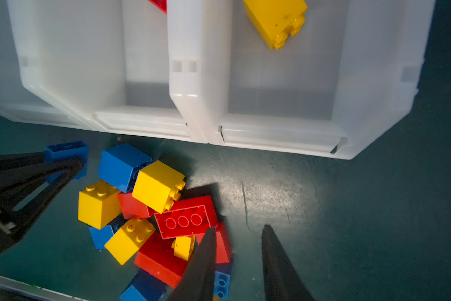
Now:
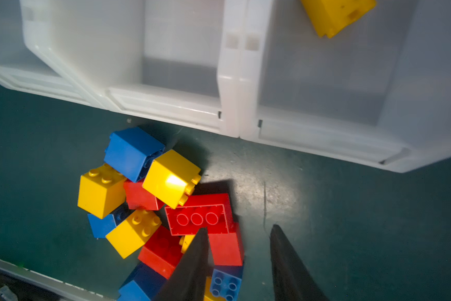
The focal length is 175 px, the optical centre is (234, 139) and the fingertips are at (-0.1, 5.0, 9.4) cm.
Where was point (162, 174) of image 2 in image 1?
[148, 183]
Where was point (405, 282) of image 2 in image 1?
[382, 264]
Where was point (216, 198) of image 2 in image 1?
[199, 200]
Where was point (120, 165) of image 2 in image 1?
[112, 179]
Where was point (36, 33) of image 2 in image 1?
[30, 75]
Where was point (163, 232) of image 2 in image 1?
[156, 237]
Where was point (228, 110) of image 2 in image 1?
[190, 121]
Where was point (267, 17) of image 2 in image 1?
[200, 46]
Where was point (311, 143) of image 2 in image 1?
[269, 141]
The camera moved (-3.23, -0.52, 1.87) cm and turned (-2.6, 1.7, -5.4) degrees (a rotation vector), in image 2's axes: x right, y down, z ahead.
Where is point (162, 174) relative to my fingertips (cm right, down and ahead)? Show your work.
Match in image 1: (148, 183)
Lens distortion: small
Corrected for the turn = (148, 183) rotated by (2.6, -1.7, 5.4) degrees = (139, 167)
Disparity in x = 139 - 162 = -23 px
Pixels from centre = 139 - 234 = -95 px
Depth = (focal length * move right - pixels from centre * move ahead) / disparity = (175 * (-3.23) - (-95) * 1.87) / (-23) = (-565.25 - (-177.65)) / (-23) = -387.6 / (-23) = 16.9 cm
Right of the camera ≈ -6.9 cm
Down from the camera ≈ 3.2 cm
Offset = (right, down, depth) - fingertips = (-6.9, 3.2, 16.9) - (-0.1, 5.0, 9.4) = (-6.8, -1.8, 7.5) cm
Would closing now pinch that exact spot? no
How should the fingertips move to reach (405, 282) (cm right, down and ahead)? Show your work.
Match in image 1: (382, 264)
Lens distortion: small
Corrected for the turn = (382, 264) rotated by (2.6, -1.7, 5.4) degrees = (358, 262)
Disparity in x = 358 - 405 = -47 px
Pixels from centre = 358 - 234 = 124 px
Depth = (focal length * move right - pixels from centre * move ahead) / disparity = (175 * (-3.23) - 124 * 1.87) / (-47) = (-565.25 - 231.88) / (-47) = -797.13 / (-47) = 17.0 cm
Right of the camera ≈ 16.6 cm
Down from the camera ≈ 13.1 cm
Offset = (right, down, depth) - fingertips = (16.6, 13.1, 17.0) - (-0.1, 5.0, 9.4) = (16.7, 8.1, 7.6) cm
Would closing now pinch that exact spot? no
